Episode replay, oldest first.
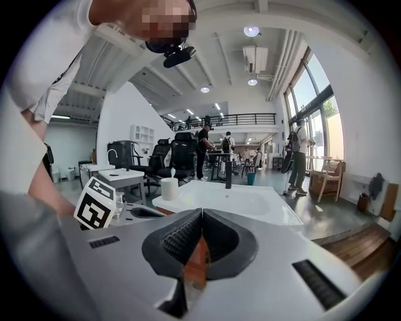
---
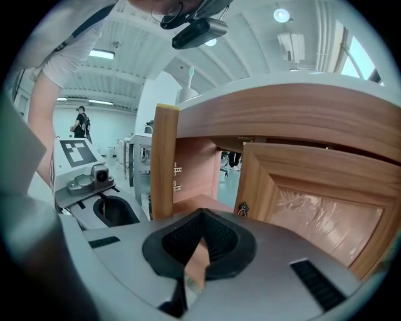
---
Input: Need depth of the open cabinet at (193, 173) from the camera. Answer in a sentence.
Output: Seen from the camera, the open cabinet at (193, 173) lies at a depth of 0.44 meters.
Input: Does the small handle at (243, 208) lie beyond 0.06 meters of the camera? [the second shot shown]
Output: yep
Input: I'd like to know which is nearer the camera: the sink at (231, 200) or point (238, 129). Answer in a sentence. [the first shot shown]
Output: Looking at the sink at (231, 200) and point (238, 129), what sits nearer the lens is the sink at (231, 200).
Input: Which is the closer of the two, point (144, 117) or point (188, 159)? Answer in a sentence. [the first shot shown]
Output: In the comparison between point (144, 117) and point (188, 159), the closer to the camera is point (188, 159).
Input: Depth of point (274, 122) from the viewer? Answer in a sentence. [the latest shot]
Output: The estimated depth of point (274, 122) from the camera is 0.10 meters.
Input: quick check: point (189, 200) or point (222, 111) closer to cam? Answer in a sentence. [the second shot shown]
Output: Comparing point (189, 200) with point (222, 111), the nearer to the camera is point (222, 111).
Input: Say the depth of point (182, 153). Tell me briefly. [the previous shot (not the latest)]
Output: Measured from the camera, point (182, 153) is 1.81 meters away.
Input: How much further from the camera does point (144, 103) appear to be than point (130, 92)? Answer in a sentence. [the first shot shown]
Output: The depth of point (144, 103) exceeds that of point (130, 92) by 0.75 meters.
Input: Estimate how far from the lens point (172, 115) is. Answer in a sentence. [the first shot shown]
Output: Relative to the camera, point (172, 115) sits at a depth of 7.92 meters.
